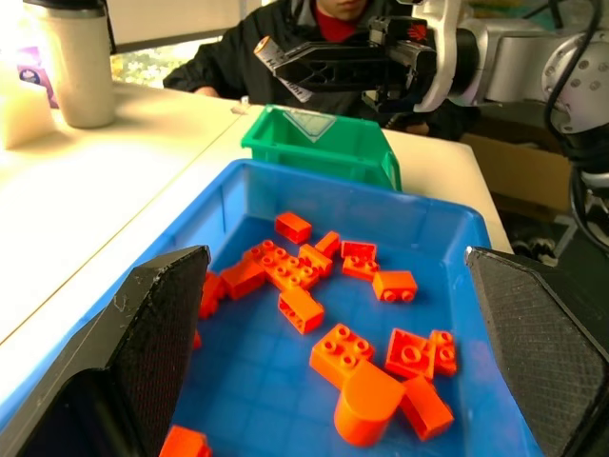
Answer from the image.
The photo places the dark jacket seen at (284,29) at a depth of 0.890m.
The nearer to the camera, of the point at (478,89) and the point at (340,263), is the point at (478,89).
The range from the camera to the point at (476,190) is 0.516m.
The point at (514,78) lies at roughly 0.268m from the camera.
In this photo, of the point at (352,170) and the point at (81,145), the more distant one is the point at (81,145).
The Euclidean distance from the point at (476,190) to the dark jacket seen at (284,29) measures 0.632m.
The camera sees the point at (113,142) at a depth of 0.504m.
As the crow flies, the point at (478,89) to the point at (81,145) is 0.466m.
